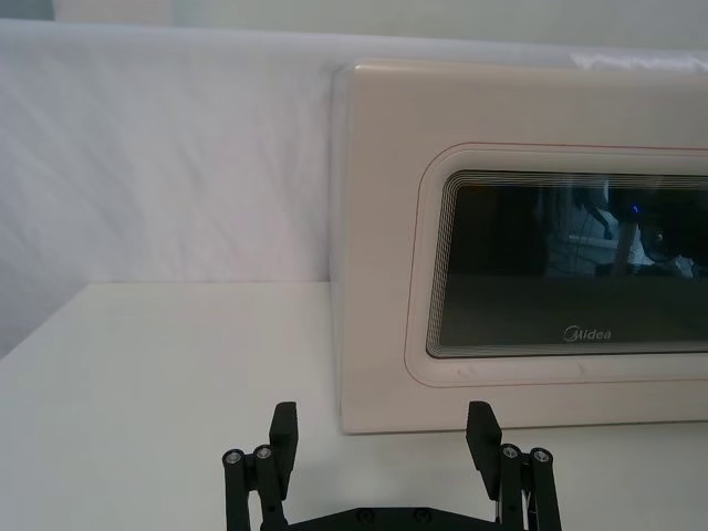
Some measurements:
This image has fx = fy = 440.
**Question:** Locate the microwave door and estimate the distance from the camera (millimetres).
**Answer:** (377, 221), 239 mm

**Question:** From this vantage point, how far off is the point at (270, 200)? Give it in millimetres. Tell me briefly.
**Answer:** Roughly 535 mm.

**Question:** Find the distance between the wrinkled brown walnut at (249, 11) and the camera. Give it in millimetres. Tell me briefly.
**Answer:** I'd need a view that shows the wrinkled brown walnut, and this one doesn't.

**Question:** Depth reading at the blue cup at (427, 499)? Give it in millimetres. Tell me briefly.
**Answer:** I can't see the blue cup here.

